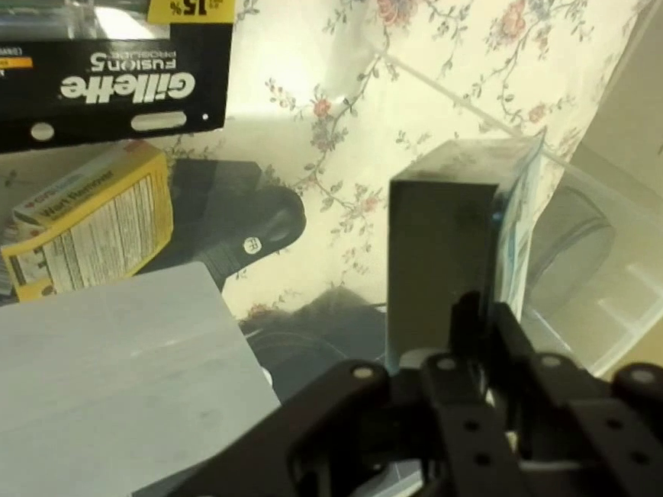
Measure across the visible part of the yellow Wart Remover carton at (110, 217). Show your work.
Physical size ≈ 10.9 cm
Edge pixels: (11, 281), (169, 180)
Size in the image = √((169 − 11)² + (281 − 180)²) = 188 px
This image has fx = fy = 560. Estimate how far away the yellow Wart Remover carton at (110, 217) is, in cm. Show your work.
Distance from the camera = focal length × physical size ÷ size in the image = 560 × 10.9 ÷ 188 = 32.5 cm
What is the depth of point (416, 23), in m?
0.40
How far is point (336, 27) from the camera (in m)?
0.36
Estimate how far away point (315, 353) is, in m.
0.56
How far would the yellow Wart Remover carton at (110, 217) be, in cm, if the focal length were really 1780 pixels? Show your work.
Distance from the camera = focal length × physical size ÷ size in the image = 1780 × 10.9 ÷ 188 = 103.2 cm
